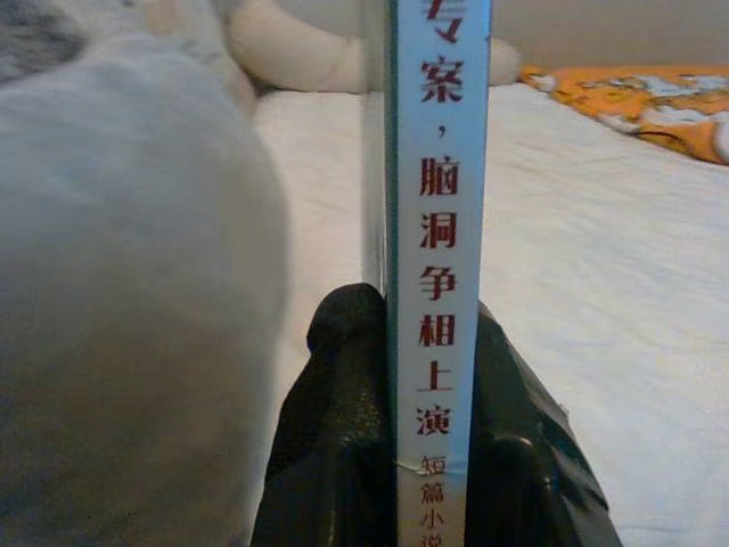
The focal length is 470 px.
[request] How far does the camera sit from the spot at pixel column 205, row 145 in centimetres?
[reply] 32.5 cm.
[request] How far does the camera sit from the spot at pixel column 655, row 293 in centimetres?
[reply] 48.7 cm.
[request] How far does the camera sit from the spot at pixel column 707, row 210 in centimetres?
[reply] 64.1 cm.
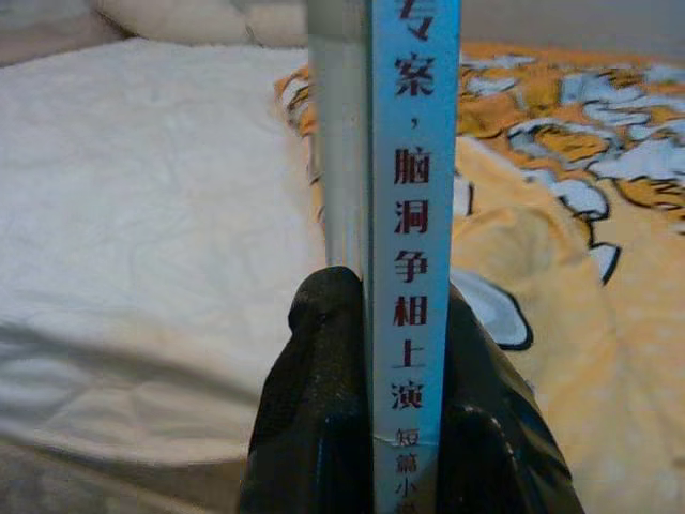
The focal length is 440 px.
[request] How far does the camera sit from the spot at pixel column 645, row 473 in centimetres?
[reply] 24.0 cm.
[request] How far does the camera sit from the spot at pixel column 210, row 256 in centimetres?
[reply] 40.6 cm.
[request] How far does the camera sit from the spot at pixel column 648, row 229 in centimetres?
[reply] 41.5 cm.
